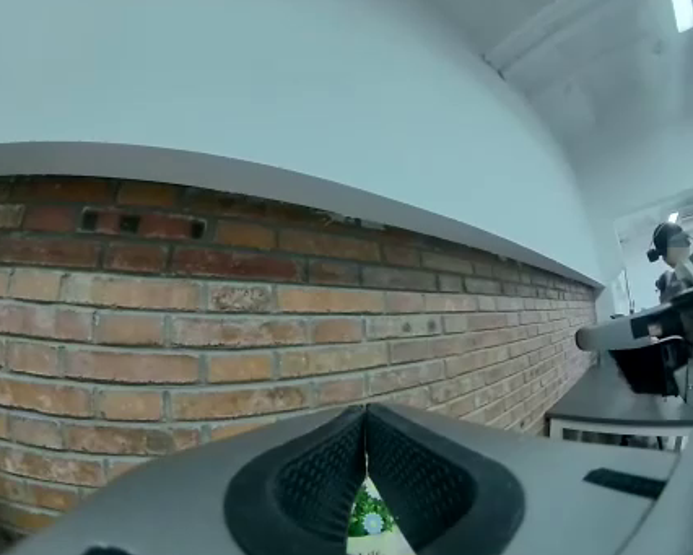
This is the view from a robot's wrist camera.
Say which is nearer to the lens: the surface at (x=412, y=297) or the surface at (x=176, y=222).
The surface at (x=176, y=222).

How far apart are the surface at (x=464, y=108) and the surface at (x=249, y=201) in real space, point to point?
~788 mm.

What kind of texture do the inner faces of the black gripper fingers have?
They are covered in a grid of small raised or dimpled shapes.

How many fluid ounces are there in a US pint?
16 fluid ounces

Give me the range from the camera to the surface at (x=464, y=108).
~718 mm.

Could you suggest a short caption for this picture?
Robot gripper facing a brick wall

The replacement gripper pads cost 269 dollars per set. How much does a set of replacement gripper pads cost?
A set costs 269 dollars.

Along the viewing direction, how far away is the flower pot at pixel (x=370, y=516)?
~298 mm.

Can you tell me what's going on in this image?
A wide-angle view over a black two-fingered gripper shows a brick wall with a pale wall above it, a bit of a plant with a light blue flower between the fingers, and another piece of equipment near a table on the right.

